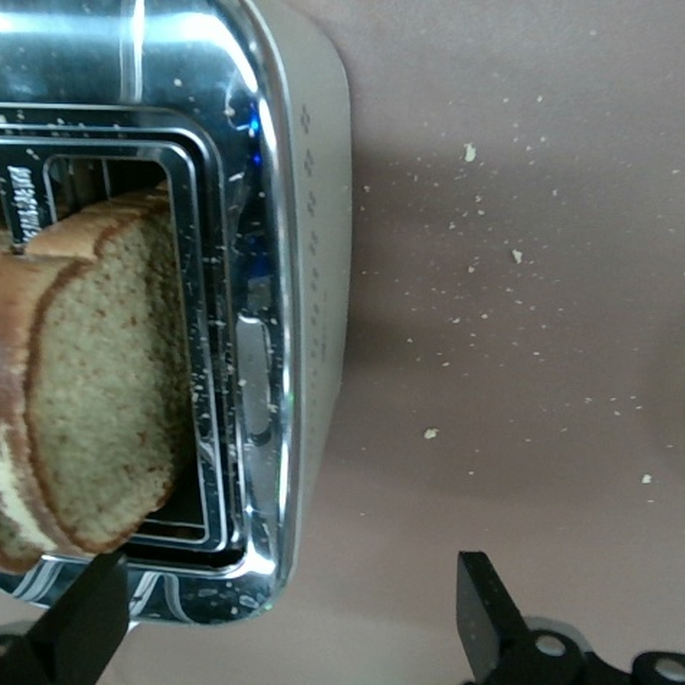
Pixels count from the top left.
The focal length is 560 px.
In the plane normal to the approach direction, the tool must move to align with the toaster by 7.3cm to the left and 12.6cm up.
The lateral move that lines the hand up with the bread slice @ column 72, row 361 is 5.8cm to the left.
